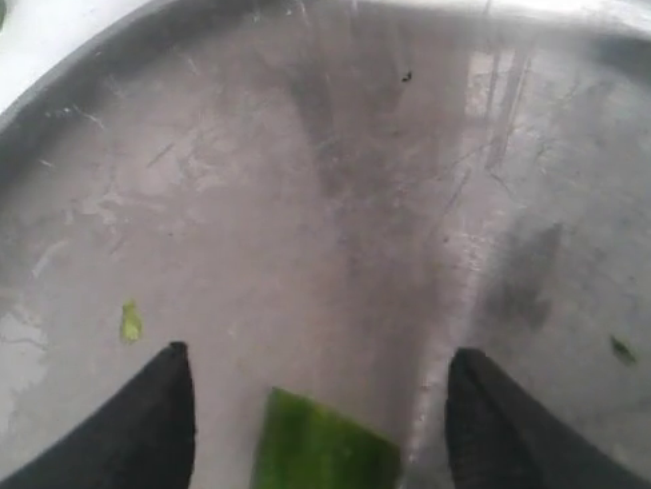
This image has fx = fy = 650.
How much further away from here is pixel (552,155) than pixel (83,449)? A rough figure will do.
7 centimeters
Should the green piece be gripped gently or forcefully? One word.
Gently
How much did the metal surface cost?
Can't tell from a photo.
I'd like the distance from the camera to the point at (323,485). A rough figure will do.
13 centimeters
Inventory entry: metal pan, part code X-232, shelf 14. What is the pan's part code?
The pan's part code is X-232.
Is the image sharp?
No, the image looks rather soft and blurry.
